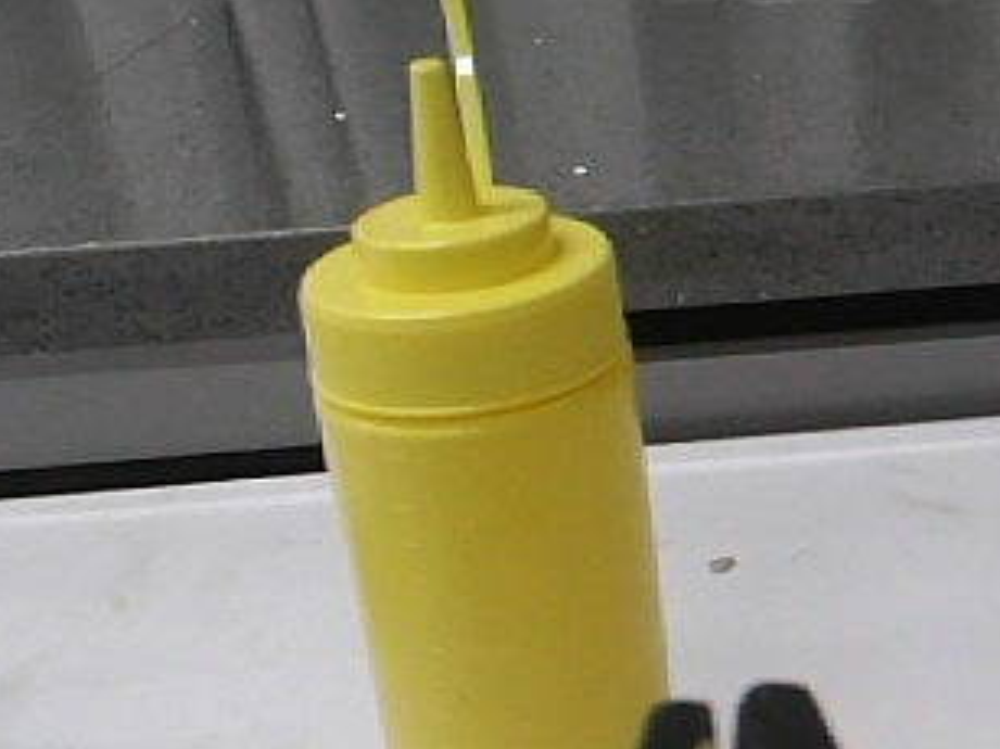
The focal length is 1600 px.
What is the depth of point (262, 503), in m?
0.579
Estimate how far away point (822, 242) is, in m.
0.578
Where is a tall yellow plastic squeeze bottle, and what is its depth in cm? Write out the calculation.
Pixel: (473, 379)
Edge pixels: (336, 491), (640, 433)
Size in pixels = √((640 - 336)² + (491 - 433)²) = 309 px
True size ≈ 6.0 cm
Distance = focal length · true size / size in pixels = 1600 · 6.0 / 309 = 31.1 cm
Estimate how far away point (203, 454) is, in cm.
61.8
